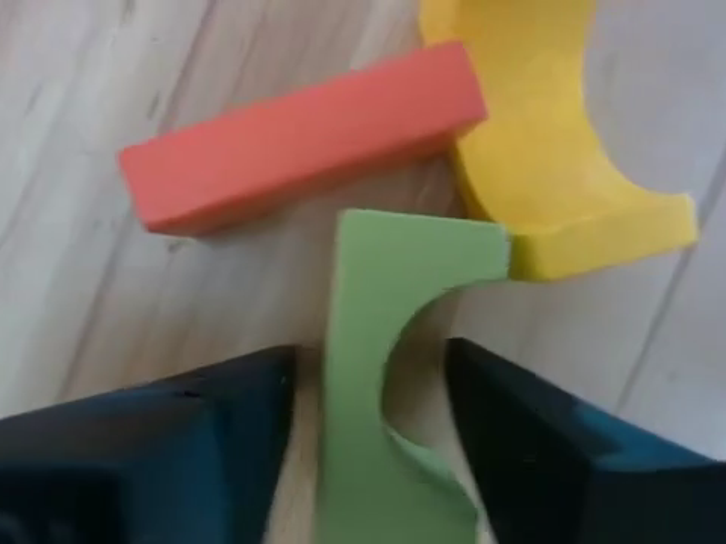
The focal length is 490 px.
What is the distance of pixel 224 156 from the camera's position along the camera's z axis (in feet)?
0.254

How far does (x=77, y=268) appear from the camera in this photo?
10.2cm

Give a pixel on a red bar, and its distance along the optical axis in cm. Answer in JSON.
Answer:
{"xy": [304, 136], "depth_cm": 7.9}

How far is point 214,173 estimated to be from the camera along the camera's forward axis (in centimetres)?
7.7

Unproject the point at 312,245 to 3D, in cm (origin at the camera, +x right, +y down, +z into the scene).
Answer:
(-1.1, -0.6, 10.8)

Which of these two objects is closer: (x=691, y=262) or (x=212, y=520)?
(x=212, y=520)

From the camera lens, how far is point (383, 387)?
110 millimetres

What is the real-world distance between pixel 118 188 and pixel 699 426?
0.143 m

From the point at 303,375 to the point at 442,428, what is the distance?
3.4 cm

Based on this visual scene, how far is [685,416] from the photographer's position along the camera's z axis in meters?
0.119

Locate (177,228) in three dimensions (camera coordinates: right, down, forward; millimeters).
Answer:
(-33, -8, 85)

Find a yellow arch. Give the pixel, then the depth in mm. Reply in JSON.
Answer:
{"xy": [560, 166], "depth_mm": 109}

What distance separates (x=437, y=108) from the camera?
8.0 centimetres

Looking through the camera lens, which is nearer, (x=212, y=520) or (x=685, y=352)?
(x=212, y=520)

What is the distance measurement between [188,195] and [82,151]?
4.3 cm

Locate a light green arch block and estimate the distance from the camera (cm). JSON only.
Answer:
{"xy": [354, 363], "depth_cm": 7.9}

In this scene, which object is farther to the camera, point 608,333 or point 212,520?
point 608,333

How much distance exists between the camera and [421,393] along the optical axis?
0.111 m

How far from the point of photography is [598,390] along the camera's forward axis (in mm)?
116

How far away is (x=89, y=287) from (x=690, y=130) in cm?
13.9
